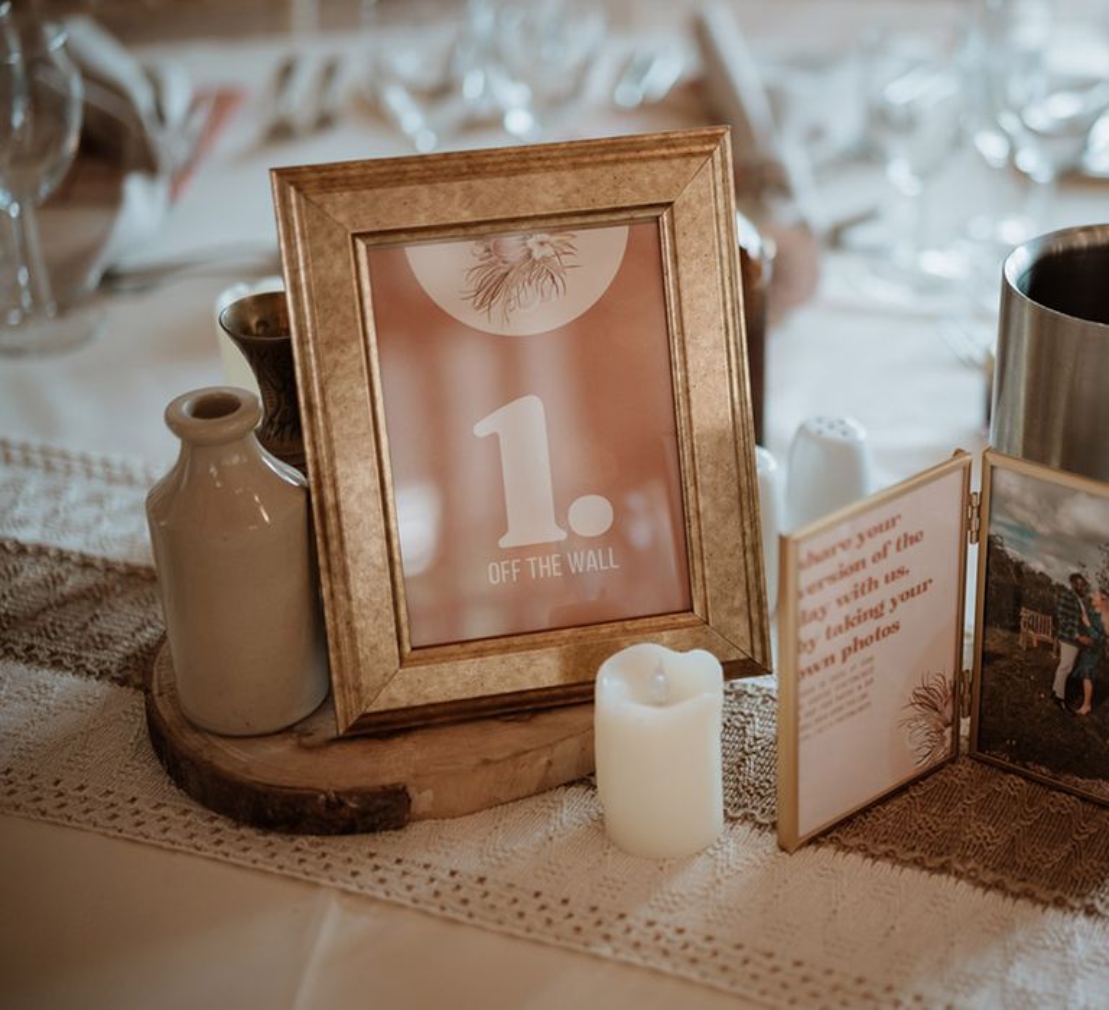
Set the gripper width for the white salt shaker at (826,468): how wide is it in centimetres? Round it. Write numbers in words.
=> Four centimetres
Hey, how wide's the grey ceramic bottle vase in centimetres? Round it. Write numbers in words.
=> Six centimetres
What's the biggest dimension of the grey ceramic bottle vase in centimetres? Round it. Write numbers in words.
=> Fourteen centimetres
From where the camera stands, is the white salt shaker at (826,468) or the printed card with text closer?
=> The printed card with text
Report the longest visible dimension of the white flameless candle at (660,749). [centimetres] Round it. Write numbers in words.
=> Eight centimetres
